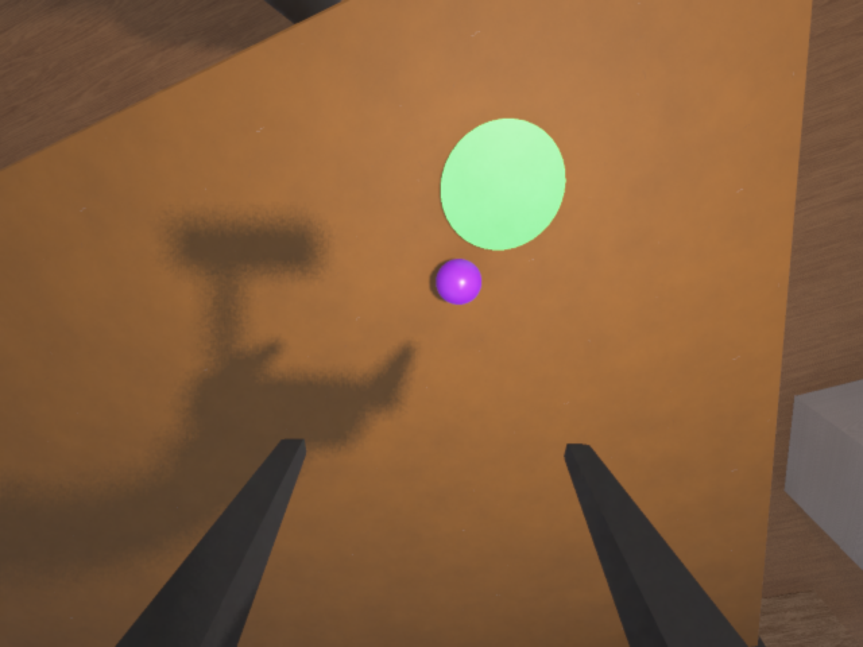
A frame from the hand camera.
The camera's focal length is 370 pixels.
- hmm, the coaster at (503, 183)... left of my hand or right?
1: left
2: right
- 2
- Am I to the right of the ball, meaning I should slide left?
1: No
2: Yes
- 1
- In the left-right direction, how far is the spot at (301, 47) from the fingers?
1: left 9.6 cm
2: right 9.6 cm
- 1
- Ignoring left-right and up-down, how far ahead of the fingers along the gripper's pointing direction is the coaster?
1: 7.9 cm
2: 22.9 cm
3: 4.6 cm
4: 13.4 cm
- 2
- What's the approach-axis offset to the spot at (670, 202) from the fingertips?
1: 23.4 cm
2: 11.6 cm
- 1
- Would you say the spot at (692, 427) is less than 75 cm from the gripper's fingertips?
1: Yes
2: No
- 1
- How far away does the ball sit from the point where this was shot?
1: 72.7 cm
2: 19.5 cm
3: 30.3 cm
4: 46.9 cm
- 3
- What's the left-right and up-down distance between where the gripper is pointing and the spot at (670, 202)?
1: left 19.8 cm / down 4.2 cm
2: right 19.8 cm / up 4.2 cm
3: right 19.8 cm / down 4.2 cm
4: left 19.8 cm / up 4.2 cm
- 2
